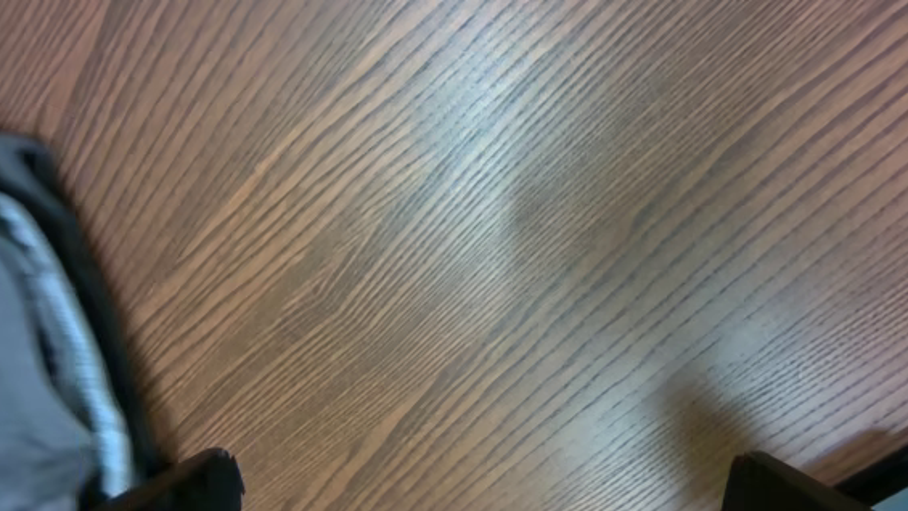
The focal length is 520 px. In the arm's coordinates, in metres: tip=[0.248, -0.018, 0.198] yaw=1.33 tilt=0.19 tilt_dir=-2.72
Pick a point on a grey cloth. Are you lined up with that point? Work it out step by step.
Grey cloth: pixel (34, 442)
Spot straight below the gripper: (527, 247)
Gap right in the image ≈ -0.355 m
Gap up in the image ≈ -0.155 m
Image right, in the arm's axes = (cos(yaw), sin(yaw)) = (cos(1.33), sin(1.33)) = (0.238, 0.971)
Image up, in the arm's axes = (-sin(yaw), cos(yaw)) = (-0.971, 0.238)
Move = gap right * image right + gap up * image up = -0.355 * (0.238, 0.971) + (-0.155) * (-0.971, 0.238) = (0.066, -0.382) m
Goal = tip + move = (0.248, -0.018) + (0.066, -0.382) = (0.314, -0.400) m
Length of the move = sqrt(0.066^2 + (-0.382)^2) = 0.388 m
Lined up (within 0.02 m)? 0.388 >= 0.02, so no
